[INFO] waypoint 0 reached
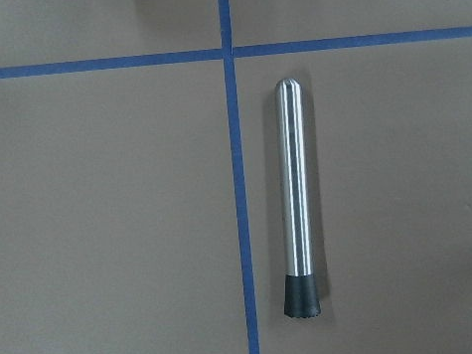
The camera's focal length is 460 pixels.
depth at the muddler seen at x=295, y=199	0.405 m
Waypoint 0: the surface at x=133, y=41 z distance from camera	0.422 m
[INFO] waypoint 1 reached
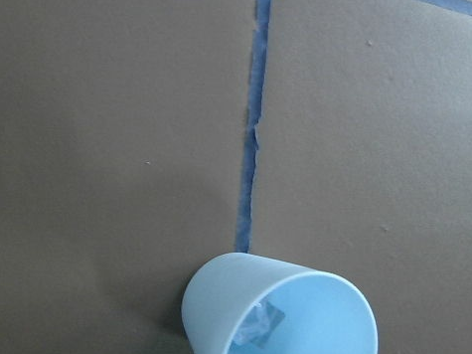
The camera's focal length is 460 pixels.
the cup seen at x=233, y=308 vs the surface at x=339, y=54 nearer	the cup seen at x=233, y=308
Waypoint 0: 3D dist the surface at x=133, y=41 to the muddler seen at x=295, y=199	0.205 m
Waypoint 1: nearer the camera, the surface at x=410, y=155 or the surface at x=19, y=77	the surface at x=19, y=77
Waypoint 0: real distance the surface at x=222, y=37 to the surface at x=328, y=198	0.176 m
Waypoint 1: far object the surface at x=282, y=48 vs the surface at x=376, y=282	the surface at x=376, y=282
